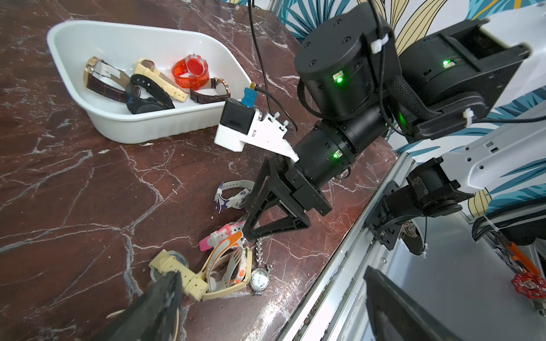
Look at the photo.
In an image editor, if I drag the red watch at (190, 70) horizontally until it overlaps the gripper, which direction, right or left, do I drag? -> right
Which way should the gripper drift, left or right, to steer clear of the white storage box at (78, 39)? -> right
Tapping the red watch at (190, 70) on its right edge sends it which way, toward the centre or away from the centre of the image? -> away from the centre
